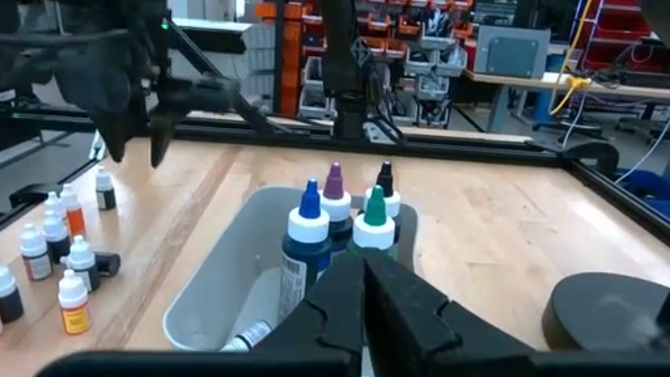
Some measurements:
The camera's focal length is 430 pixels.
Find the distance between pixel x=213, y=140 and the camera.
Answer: ~70.0 cm
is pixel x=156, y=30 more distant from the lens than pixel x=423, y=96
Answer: no
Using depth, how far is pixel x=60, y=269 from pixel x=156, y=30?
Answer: ~22.0 cm
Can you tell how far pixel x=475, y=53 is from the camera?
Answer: ~216.7 cm
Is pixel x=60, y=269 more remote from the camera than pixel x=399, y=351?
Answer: yes
